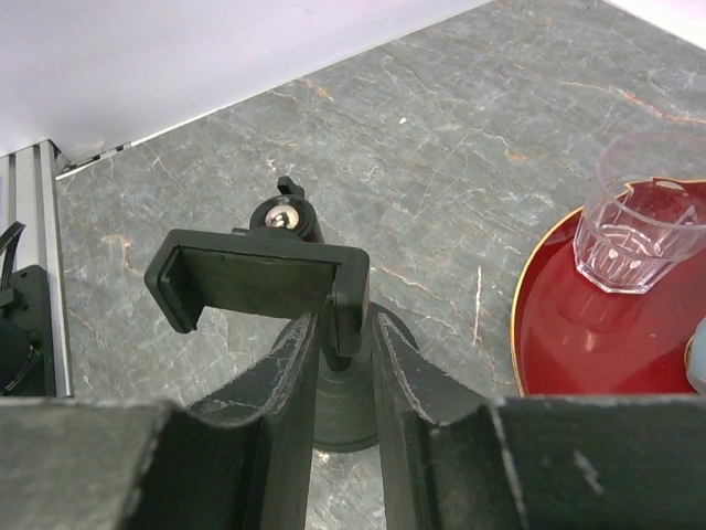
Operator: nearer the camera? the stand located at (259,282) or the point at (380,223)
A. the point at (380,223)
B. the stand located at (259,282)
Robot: B.
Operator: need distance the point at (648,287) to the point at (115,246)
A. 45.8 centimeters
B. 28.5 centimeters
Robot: A.
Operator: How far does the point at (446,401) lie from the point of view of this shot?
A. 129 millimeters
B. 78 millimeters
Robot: B.
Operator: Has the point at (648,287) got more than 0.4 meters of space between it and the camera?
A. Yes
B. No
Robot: B.
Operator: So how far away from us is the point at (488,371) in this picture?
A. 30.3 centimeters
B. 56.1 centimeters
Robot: A.
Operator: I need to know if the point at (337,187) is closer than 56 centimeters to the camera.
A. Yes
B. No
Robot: A.
